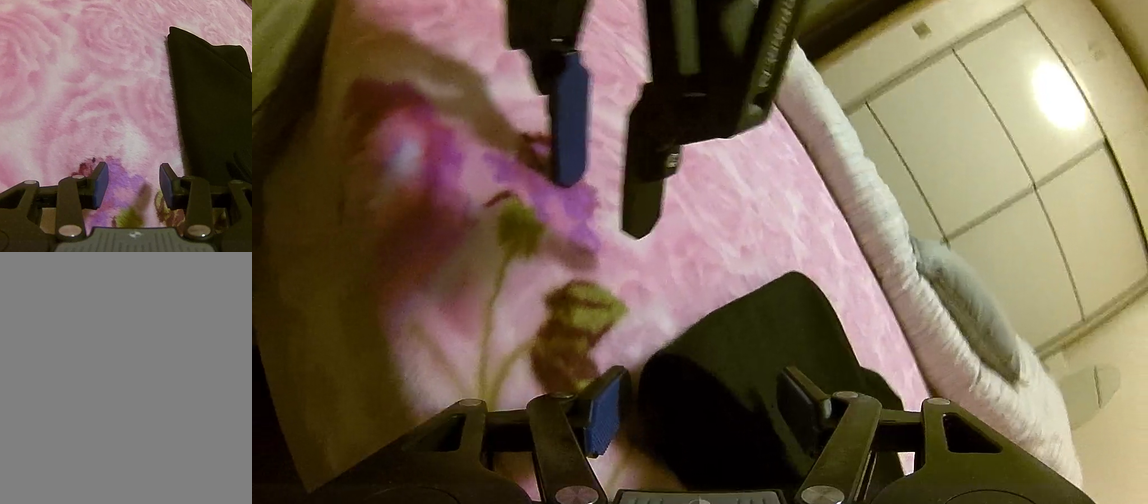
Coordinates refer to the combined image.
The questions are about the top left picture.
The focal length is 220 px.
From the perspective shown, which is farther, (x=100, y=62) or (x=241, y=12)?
(x=241, y=12)

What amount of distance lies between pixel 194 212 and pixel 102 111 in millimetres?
136

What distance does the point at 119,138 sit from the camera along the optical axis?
0.191 metres

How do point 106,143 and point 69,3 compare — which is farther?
point 69,3

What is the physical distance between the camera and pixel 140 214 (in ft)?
0.565

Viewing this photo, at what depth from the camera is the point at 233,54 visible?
1.031ft

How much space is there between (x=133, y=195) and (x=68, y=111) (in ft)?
0.285

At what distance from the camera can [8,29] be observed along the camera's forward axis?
17.3cm

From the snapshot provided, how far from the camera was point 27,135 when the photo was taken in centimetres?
15.1

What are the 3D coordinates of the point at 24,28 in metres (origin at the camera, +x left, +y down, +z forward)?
(0.100, -0.093, 0.182)

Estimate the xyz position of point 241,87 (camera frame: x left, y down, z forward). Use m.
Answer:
(-0.170, -0.056, 0.289)

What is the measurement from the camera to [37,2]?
8.00 inches

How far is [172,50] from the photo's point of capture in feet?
0.879

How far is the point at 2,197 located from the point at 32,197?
1.4cm

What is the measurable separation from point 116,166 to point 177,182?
0.268 ft

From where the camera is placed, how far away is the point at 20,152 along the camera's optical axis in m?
0.144

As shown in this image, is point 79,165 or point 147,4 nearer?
point 79,165
